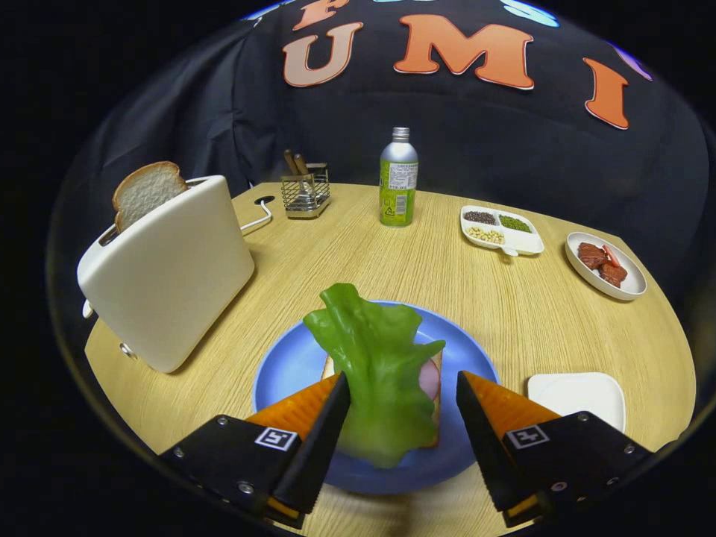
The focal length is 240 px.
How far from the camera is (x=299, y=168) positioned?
37.7 centimetres

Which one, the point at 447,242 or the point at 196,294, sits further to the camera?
the point at 447,242

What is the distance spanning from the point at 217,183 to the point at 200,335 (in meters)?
0.184

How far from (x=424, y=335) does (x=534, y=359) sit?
12.6 cm

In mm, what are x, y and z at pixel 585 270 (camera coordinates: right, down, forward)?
(355, -2, 261)

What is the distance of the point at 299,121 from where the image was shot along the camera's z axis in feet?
2.288

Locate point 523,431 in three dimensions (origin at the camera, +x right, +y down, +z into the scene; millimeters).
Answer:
(54, 66, 51)

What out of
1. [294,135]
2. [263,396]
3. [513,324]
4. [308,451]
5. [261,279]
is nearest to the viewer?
[308,451]

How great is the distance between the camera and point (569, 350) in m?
0.185

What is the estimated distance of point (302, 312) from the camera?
268mm

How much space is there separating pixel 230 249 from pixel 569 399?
1.331ft

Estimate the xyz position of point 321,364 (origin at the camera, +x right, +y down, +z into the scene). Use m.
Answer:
(-0.035, 0.095, 0.199)

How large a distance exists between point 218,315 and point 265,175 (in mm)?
890

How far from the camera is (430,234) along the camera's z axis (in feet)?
1.333

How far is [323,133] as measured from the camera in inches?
27.03

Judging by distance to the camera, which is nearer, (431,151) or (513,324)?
(513,324)

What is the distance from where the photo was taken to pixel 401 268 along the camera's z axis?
0.330m

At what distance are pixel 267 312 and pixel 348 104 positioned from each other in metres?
0.691

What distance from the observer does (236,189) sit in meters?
0.880

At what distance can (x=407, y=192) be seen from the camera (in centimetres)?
38.2

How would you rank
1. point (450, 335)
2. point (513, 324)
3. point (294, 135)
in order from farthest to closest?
point (294, 135) → point (513, 324) → point (450, 335)

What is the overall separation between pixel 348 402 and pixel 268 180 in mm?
1053

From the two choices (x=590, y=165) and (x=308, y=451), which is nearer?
(x=308, y=451)
